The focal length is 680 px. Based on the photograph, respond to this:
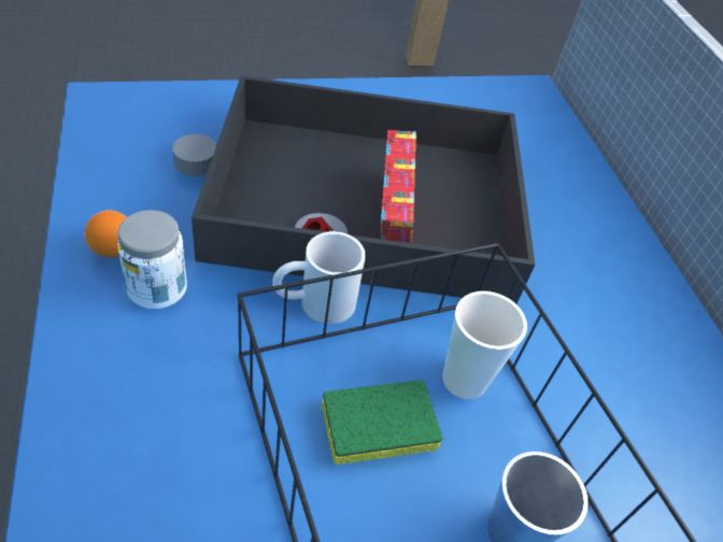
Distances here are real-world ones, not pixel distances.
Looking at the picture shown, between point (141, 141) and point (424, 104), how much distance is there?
41.1 cm

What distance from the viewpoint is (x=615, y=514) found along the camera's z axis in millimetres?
682

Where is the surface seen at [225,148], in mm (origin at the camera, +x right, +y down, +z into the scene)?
(-180, -162, 893)

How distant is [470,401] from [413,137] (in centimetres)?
36.1

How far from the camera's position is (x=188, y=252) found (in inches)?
33.06

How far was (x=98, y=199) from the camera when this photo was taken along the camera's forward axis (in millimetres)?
881

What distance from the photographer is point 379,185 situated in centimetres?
96.3

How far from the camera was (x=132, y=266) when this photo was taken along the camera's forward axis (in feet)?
2.354

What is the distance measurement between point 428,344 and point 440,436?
0.433 feet

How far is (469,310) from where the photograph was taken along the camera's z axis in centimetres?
71.7

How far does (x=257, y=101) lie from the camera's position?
100.0 cm

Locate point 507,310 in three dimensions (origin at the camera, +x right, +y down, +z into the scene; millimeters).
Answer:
(150, 40, 708)

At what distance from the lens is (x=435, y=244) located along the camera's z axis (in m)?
0.898

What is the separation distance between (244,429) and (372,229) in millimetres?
331

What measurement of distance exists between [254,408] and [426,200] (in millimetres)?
402

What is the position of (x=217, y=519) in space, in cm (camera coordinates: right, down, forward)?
(-13.3, 23.1, 62.6)

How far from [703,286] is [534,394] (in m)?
0.316

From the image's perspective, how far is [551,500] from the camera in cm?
63.4
